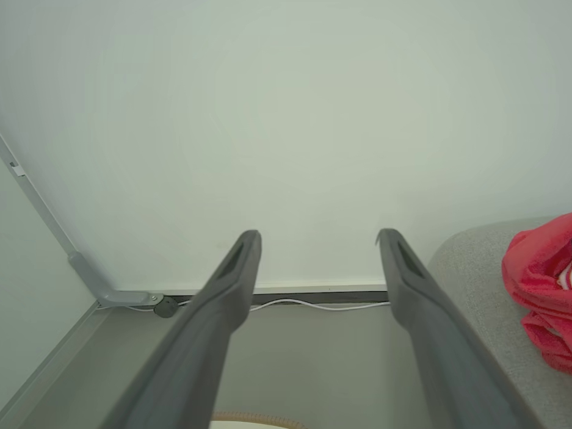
Input: How far from the camera would you say the point at [238, 168] is in cm? Format: JSON
Output: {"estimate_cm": 59.4}
Input: How far from the camera would you say the point at [498, 252] is in cm? Format: JSON
Output: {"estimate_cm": 34.5}
Input: How far from the camera would you say the point at [551, 248] is in cm? Format: JSON
Output: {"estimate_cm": 18.7}
Input: How far from the camera would you say the point at [539, 312] is in cm? Format: JSON
Output: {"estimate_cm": 21.2}
Input: How far from the camera would you say the point at [317, 38] is in cm? Format: JSON
Output: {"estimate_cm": 44.8}
Input: How far from the camera would you say the point at [43, 109] is in cm? Format: JSON
Output: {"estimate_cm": 60.5}
